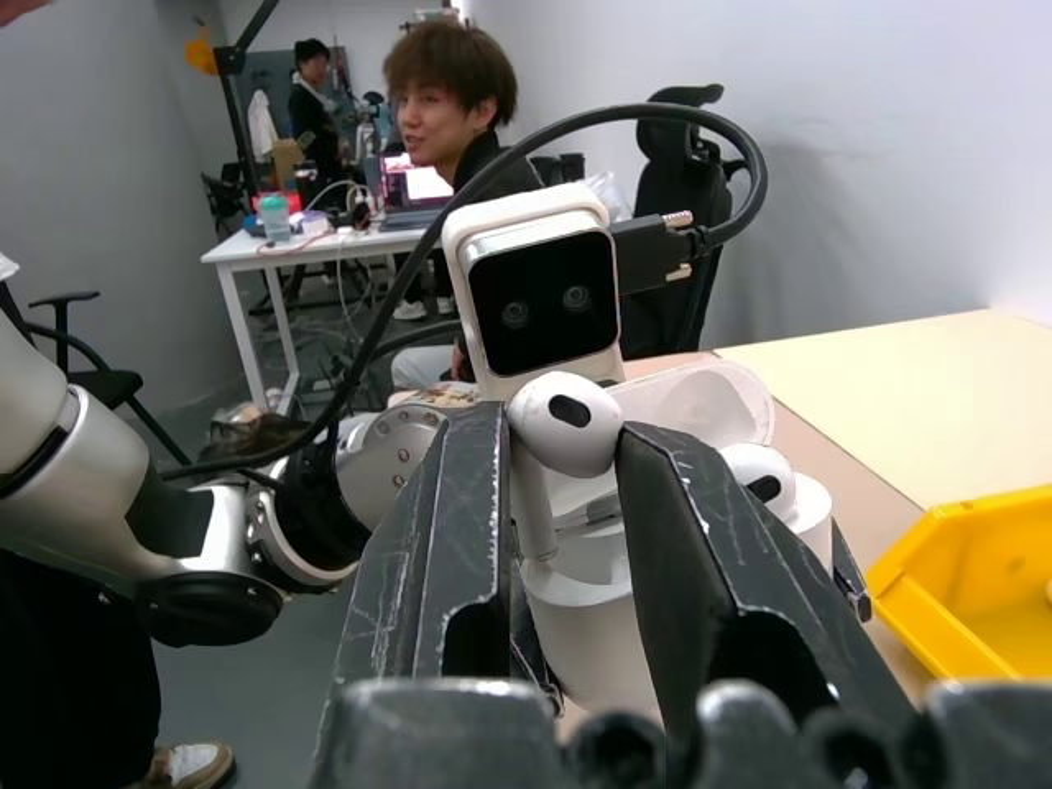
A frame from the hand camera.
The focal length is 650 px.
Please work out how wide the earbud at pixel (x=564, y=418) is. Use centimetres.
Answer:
About 1.8cm
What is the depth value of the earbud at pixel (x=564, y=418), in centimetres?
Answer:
About 9.7cm
